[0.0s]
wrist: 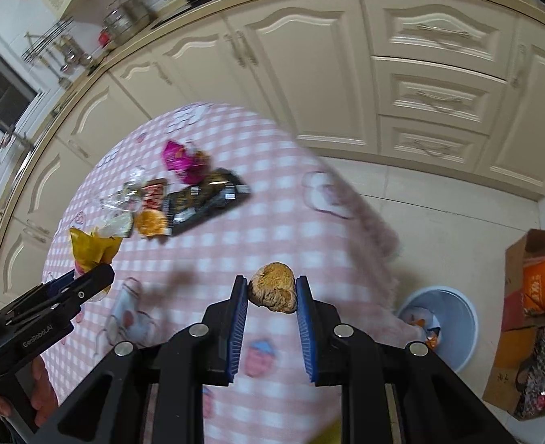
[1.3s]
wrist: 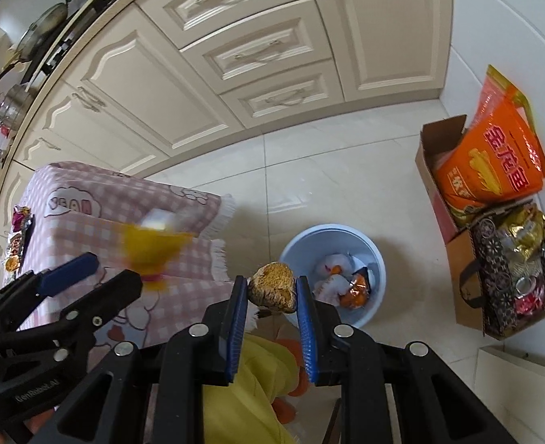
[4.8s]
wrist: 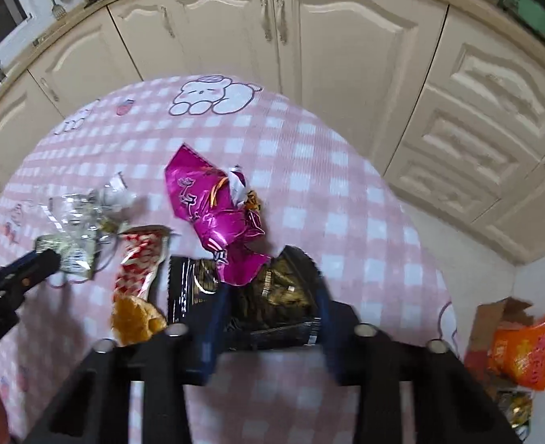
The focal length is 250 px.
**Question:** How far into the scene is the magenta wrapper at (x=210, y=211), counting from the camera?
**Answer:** 11.5 centimetres

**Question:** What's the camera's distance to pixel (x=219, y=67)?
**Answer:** 75.3 centimetres

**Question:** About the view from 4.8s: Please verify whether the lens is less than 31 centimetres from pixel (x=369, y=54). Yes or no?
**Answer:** No

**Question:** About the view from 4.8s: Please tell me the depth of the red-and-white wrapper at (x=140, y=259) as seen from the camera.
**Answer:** 13.0 centimetres

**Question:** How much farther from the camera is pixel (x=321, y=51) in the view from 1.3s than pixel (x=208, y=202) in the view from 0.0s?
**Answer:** 37.7 centimetres

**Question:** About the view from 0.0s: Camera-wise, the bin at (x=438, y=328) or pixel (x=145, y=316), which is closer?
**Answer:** Pixel (x=145, y=316)

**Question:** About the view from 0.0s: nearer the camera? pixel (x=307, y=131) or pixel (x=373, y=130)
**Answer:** Pixel (x=373, y=130)

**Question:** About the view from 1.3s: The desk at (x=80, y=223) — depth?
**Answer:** 23.1 centimetres

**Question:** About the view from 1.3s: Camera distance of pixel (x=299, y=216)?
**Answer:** 86.8 centimetres

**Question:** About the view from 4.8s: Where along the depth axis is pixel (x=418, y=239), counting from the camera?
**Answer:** 13.4 centimetres

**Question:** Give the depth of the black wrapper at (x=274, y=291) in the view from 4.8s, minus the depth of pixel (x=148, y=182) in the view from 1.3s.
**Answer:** -27.8 centimetres

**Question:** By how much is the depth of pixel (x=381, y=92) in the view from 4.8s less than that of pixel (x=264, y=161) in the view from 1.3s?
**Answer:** 44.0 centimetres

